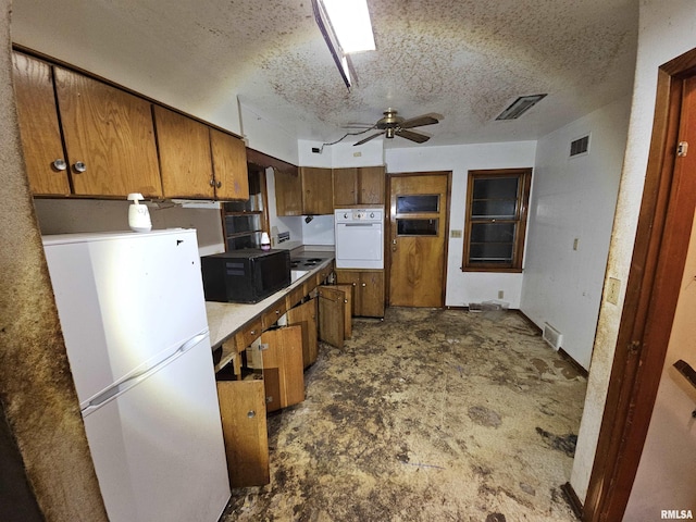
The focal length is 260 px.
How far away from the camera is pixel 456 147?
138 inches

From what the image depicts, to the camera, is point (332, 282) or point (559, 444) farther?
point (332, 282)

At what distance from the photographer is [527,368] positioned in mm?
2436

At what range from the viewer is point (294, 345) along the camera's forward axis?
1.86 meters

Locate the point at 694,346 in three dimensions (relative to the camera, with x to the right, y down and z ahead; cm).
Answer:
(134, 33, 102)

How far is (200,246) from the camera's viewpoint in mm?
2027

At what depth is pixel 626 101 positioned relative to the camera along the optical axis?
1995mm

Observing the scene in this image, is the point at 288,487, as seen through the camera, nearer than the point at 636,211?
No

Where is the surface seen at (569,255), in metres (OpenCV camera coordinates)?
(2.19, -0.06, 2.61)

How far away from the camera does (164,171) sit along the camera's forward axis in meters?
1.33

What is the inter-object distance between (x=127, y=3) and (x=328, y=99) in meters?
1.24

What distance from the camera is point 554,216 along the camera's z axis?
2.90 meters

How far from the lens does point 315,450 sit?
5.36ft

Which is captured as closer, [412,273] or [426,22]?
[426,22]

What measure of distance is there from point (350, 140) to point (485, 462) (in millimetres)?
3227

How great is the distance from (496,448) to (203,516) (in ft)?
5.33

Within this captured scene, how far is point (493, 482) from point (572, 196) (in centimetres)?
257

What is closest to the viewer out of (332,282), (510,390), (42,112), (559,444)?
(42,112)

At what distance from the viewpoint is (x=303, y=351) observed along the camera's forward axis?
237 centimetres

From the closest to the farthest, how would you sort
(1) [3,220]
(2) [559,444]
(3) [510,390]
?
(1) [3,220]
(2) [559,444]
(3) [510,390]

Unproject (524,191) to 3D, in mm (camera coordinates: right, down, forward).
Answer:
(2341, -915, 3486)

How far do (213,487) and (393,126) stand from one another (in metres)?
2.61

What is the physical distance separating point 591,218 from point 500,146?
1.60 metres
